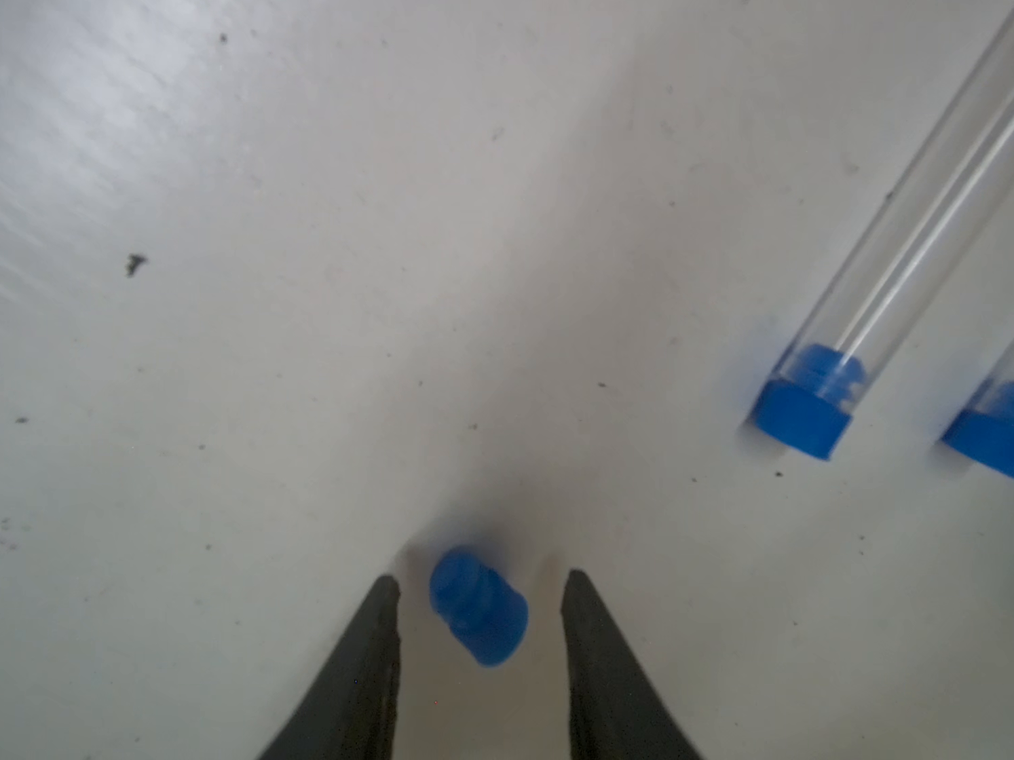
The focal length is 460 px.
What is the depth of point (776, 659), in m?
0.150
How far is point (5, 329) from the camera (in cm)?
7.7
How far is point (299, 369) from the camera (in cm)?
8.8
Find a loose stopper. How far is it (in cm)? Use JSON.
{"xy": [479, 605], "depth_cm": 9.9}
